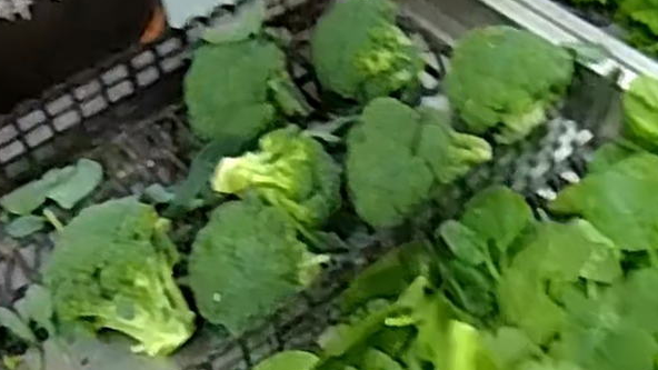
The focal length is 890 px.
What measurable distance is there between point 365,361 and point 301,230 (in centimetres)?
14.7

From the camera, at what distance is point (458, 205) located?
0.891m

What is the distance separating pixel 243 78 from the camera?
3.121 ft

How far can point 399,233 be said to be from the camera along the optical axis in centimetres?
86.5

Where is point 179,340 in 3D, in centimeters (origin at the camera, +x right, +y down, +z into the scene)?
(-14.6, 15.1, 85.5)

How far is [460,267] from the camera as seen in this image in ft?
2.875

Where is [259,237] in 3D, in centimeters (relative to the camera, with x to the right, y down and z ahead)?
(-6.7, 5.0, 84.5)

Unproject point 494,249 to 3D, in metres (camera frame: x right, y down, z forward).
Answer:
(0.161, 0.064, 0.896)

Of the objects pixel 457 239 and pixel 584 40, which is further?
pixel 584 40

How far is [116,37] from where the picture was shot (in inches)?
45.91

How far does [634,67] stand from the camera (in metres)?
1.036

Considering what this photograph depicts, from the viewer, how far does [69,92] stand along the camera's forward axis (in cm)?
99.9

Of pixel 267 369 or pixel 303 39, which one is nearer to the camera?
pixel 267 369

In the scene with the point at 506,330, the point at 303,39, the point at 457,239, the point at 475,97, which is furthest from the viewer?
the point at 303,39

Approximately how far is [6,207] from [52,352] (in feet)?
0.698

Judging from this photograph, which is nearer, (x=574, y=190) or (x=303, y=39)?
(x=574, y=190)

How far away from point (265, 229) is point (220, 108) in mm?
180

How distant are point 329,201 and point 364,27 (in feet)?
0.782

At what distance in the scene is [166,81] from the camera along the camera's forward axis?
1076 millimetres

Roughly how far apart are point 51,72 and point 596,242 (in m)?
0.677

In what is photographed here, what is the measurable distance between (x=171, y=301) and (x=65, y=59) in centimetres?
40.6

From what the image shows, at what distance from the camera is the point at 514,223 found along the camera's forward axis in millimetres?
906

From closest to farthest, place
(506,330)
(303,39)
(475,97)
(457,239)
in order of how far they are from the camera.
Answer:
(506,330)
(457,239)
(475,97)
(303,39)
